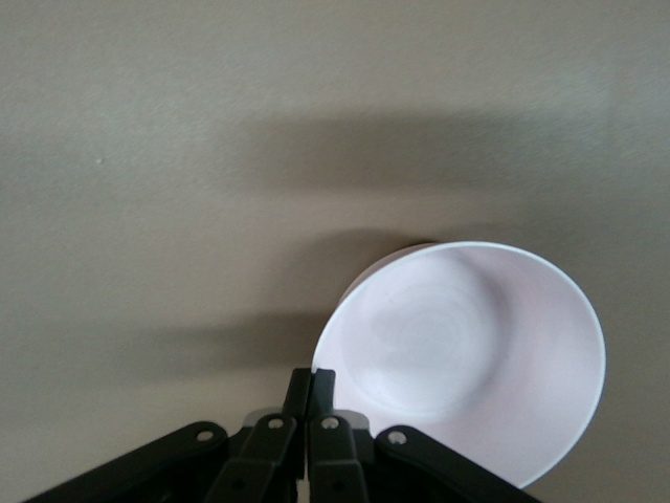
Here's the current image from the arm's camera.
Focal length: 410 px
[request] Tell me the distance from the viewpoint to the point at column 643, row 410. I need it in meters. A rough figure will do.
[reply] Maybe 0.21 m.
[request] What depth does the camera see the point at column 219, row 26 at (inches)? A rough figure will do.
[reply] 6 in or so.
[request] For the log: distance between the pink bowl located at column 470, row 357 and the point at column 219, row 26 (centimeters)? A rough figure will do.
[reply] Around 18 cm.
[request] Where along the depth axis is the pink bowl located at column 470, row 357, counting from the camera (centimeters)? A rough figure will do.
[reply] The pink bowl located at column 470, row 357 sits about 20 cm away.
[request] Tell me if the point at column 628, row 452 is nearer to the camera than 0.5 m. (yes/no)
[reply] yes
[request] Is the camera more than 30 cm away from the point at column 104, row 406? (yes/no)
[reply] no
